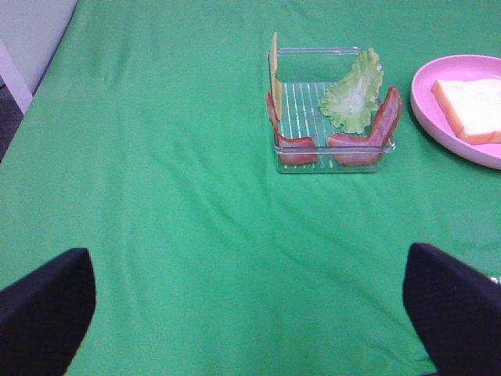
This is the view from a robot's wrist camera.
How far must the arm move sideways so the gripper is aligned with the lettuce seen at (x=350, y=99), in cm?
Roughly 14.2 cm to the right for the lettuce seen at (x=350, y=99).

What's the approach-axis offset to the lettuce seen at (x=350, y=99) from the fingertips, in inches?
It's 16.5 in.

